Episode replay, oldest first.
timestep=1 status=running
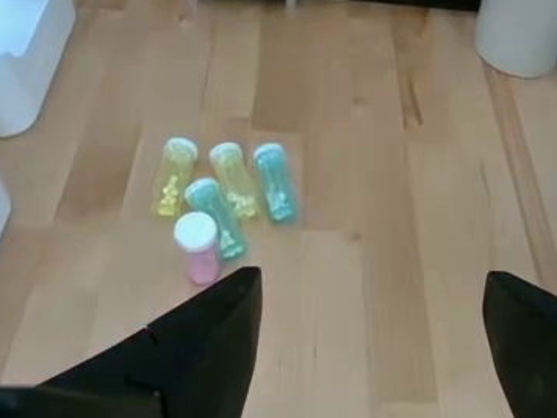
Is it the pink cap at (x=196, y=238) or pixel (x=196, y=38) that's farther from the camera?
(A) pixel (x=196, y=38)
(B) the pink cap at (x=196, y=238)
(A)
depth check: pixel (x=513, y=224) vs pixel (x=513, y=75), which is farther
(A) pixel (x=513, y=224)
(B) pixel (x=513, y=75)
(B)
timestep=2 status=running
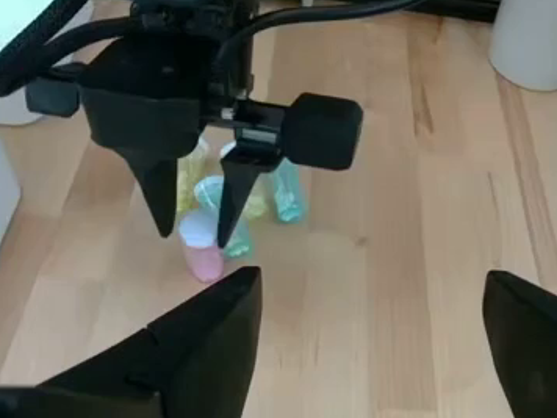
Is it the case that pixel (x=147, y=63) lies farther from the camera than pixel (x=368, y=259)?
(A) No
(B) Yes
(A)
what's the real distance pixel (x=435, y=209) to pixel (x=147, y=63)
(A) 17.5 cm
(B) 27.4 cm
(B)
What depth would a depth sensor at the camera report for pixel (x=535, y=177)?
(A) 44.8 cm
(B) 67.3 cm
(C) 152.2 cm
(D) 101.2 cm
(A)
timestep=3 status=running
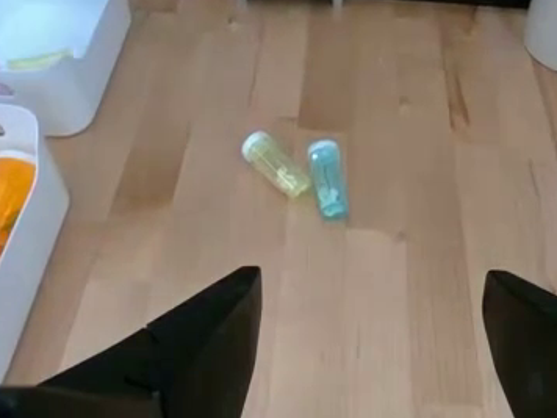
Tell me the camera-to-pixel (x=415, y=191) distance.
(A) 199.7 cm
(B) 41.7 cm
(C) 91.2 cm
(B)
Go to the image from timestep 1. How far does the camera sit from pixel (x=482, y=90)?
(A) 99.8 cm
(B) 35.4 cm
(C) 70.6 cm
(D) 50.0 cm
(D)
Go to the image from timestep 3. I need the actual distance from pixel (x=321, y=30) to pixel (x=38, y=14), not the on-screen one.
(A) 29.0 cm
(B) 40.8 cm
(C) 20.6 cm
(A)
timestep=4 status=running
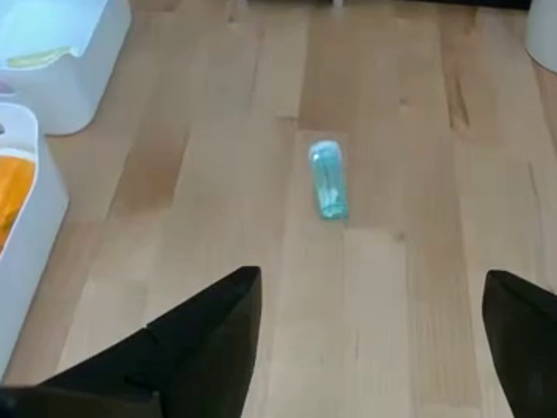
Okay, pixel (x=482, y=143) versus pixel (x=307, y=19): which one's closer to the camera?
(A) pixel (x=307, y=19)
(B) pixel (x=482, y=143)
(B)
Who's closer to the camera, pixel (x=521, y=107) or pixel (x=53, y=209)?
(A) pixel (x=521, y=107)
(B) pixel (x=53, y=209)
(B)
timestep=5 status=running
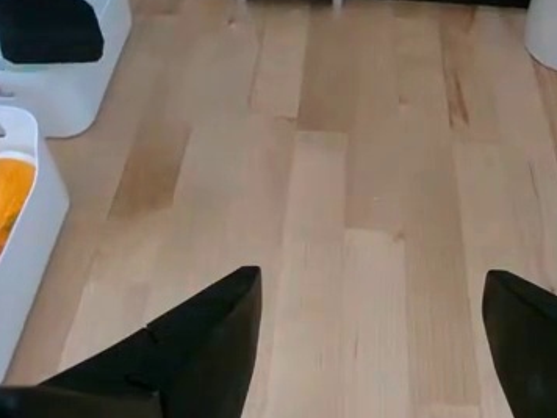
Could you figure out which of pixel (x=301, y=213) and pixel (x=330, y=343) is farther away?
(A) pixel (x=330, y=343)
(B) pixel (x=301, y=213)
(B)
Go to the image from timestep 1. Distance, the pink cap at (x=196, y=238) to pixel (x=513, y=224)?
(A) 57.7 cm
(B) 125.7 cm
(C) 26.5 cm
(C)
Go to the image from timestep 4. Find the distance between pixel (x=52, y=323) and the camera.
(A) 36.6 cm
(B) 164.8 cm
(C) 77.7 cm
(A)
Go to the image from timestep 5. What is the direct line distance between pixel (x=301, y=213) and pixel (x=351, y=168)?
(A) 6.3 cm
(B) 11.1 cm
(A)
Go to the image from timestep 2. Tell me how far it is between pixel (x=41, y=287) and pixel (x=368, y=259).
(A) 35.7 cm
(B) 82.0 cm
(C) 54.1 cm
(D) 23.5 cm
(D)
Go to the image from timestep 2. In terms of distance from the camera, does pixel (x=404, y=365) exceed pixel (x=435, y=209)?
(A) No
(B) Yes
(A)
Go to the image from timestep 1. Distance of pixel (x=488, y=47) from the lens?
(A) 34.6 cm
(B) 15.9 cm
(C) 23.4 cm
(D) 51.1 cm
(D)
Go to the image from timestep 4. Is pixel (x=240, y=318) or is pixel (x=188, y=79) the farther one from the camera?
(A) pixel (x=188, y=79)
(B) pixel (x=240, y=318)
(A)
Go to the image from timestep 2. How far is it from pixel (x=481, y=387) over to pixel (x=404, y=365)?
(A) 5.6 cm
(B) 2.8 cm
(A)
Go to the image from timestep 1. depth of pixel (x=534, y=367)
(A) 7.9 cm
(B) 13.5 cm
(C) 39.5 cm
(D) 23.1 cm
(A)
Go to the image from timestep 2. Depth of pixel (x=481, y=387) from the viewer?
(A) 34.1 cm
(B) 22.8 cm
(A)
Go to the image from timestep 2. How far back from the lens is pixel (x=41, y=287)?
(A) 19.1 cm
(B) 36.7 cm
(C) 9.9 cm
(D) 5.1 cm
(B)
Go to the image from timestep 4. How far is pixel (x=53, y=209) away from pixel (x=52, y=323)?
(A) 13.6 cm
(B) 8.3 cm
(B)
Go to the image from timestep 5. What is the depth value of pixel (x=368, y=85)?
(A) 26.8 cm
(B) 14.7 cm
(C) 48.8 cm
(C)
